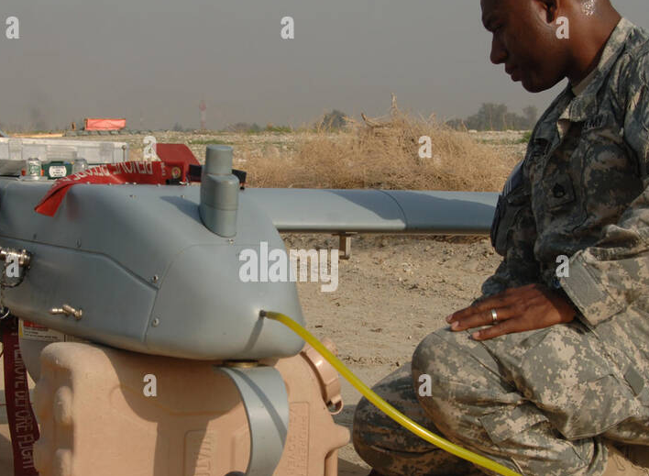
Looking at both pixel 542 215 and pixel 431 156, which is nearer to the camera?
pixel 542 215

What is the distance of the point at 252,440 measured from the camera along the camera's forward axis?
3.12m

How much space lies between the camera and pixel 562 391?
11.8 feet

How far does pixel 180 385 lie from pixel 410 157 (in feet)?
43.9

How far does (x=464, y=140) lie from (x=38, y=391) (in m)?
13.4

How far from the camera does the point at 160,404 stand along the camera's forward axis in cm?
336

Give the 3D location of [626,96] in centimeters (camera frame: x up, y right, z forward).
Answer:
(49, 105, 390)

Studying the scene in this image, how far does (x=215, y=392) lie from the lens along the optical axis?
345cm

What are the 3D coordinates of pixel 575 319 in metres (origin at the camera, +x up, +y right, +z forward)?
(-0.28, 0.84, 3.72)

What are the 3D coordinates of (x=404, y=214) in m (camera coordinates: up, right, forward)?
(0.11, 0.37, 5.11)

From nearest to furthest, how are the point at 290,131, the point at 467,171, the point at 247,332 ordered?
the point at 247,332 → the point at 467,171 → the point at 290,131

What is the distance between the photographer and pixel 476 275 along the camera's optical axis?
40.7 ft

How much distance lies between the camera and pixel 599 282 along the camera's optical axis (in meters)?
3.59

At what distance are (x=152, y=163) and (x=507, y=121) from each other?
3221 cm

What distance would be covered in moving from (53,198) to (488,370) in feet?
5.20

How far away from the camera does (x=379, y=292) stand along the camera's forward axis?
12.0 metres

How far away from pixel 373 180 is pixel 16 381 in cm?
1185

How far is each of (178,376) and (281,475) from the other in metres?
0.50

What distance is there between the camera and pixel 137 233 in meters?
3.33

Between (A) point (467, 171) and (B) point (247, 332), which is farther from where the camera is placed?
(A) point (467, 171)

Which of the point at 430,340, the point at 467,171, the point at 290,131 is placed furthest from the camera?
the point at 290,131

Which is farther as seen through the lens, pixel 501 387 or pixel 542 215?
pixel 542 215

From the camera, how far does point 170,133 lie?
124 ft
